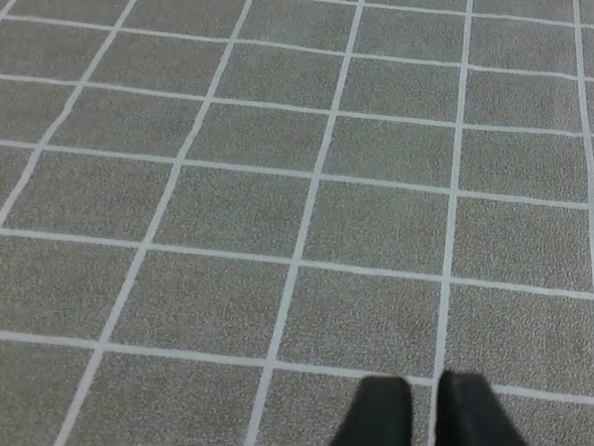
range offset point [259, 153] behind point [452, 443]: 22.9cm
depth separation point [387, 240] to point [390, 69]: 6.8cm
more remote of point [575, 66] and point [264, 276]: Point [575, 66]
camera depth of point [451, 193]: 31.6cm
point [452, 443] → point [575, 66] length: 30.0cm
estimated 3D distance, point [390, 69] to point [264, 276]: 12.2cm
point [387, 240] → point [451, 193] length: 3.3cm
